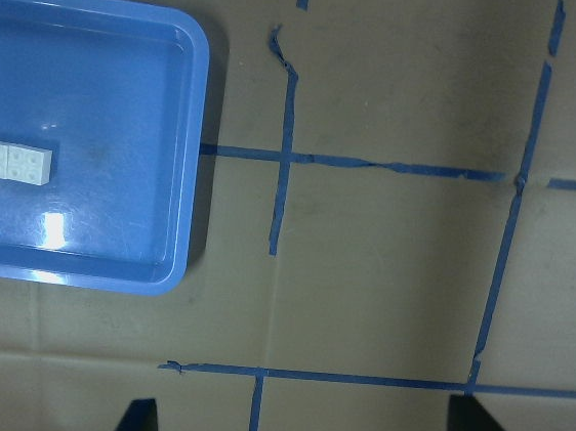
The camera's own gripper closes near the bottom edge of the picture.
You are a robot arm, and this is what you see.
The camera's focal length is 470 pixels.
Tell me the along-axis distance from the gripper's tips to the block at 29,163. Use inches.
11.6 in more.
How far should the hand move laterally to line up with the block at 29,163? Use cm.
For the block at 29,163: 23.3 cm to the left.
